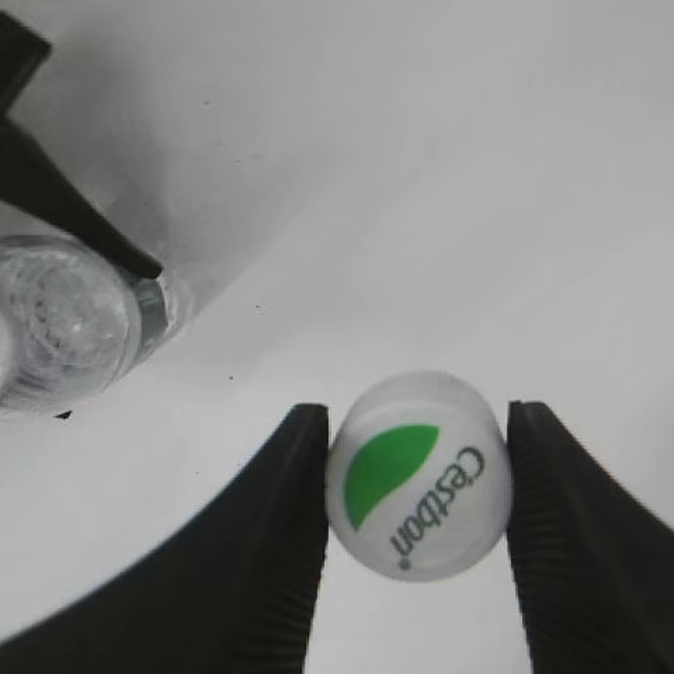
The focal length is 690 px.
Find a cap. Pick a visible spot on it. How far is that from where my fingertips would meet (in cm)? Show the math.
Where the fingertips would meet: pixel (421, 456), depth: about 12.1 cm
Cap: pixel (416, 490), depth: about 10.8 cm
Ahead = object depth - fingertip depth = 10.8 - 12.1 = -1.3 cm
Right of the fingertips: about -0.1 cm
Down from the fingertips: about 0.3 cm
Distance = sqrt(ahead^2 + right^2 + down^2) = sqrt((-1.3)^2 + (-0.1)^2 + 0.3^2) = 1.3 cm
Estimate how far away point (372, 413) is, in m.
0.111
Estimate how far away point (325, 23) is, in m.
0.327
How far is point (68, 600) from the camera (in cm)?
33.2
